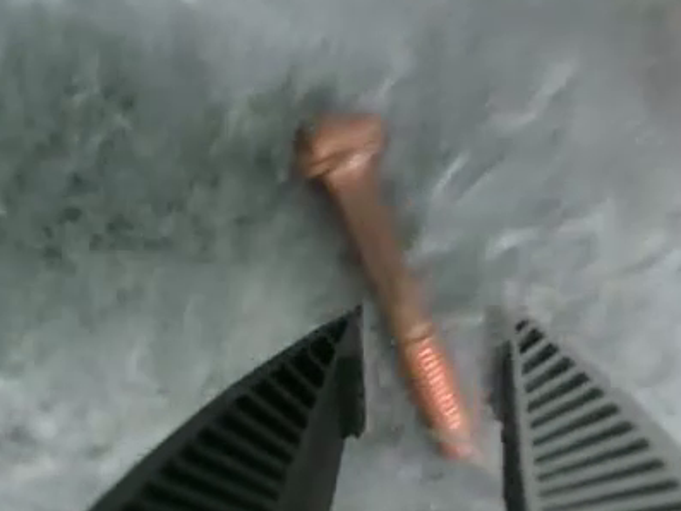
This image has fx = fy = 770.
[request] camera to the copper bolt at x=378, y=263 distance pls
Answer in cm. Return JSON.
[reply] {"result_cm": 15.1}
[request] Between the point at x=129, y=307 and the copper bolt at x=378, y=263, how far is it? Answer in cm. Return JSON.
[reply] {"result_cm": 4.6}
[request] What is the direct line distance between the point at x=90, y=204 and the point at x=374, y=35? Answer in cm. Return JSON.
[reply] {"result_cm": 6.6}
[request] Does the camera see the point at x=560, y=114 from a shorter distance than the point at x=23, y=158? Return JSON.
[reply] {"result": false}
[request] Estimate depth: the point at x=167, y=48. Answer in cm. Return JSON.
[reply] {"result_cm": 14.7}
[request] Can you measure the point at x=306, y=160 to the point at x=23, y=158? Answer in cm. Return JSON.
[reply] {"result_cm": 5.0}
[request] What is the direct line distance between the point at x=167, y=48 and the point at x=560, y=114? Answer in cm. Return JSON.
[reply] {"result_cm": 8.5}
